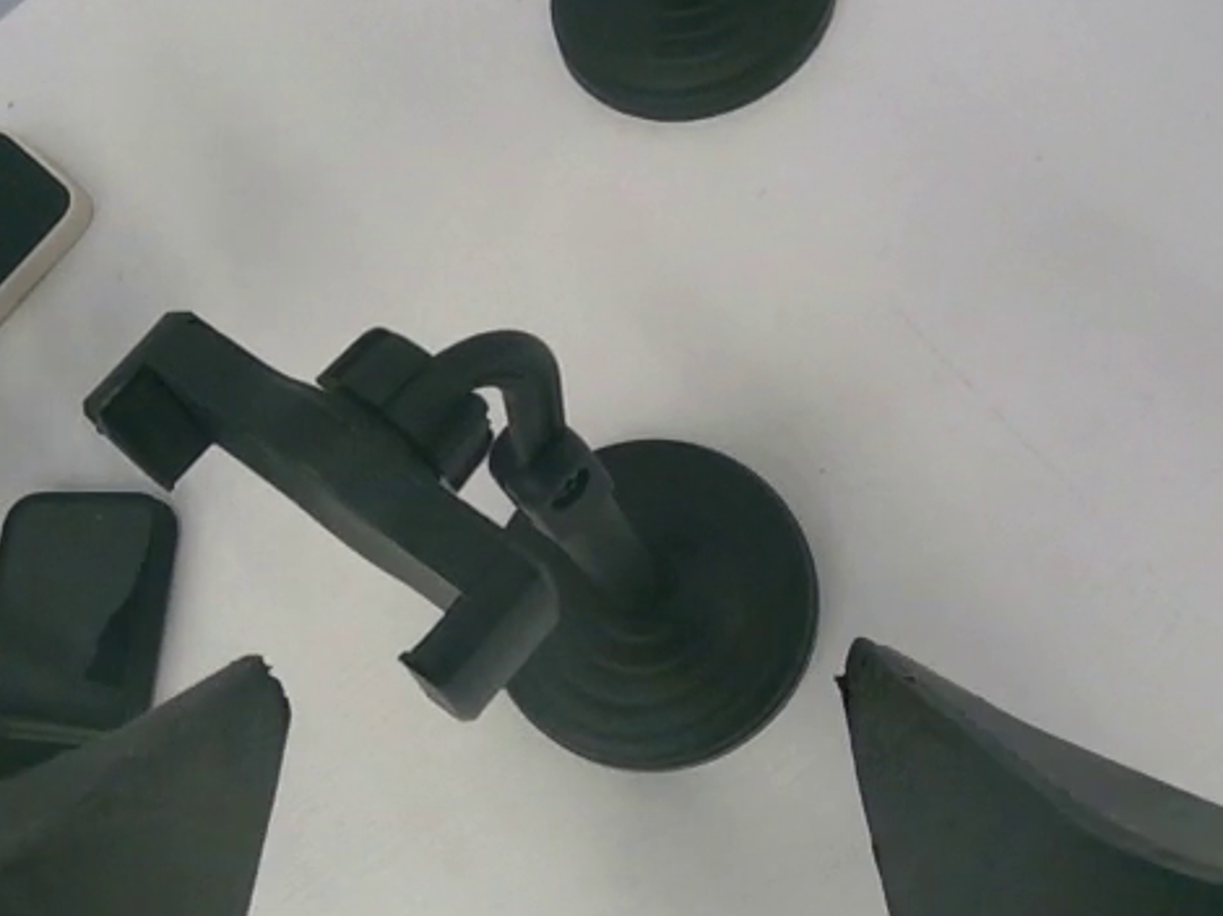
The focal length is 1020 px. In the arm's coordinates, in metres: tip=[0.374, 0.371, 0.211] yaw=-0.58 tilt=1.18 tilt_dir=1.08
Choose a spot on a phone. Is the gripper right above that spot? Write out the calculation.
Phone: pixel (1, 217)
Spot straight below the gripper: (700, 773)
Error right in the image ~ -0.297 m
Error up in the image ~ 0.245 m
Image right, in the arm's axes = (cos(yaw), sin(yaw)) = (cos(-0.58), sin(-0.58)) = (0.836, -0.548)
Image up, in the arm's axes = (-sin(yaw), cos(yaw)) = (0.548, 0.836)
Move = error right * image right + error up * image up = -0.297 * (0.836, -0.548) + 0.245 * (0.548, 0.836) = (-0.114, 0.368) m
Target = tip + move = (0.374, 0.371) + (-0.114, 0.368) = (0.260, 0.739) m
Distance to move = sqrt((-0.114)**2 + 0.368**2) = 0.385 m
Lined up (within 0.02 m)? 0.385 >= 0.02, so no
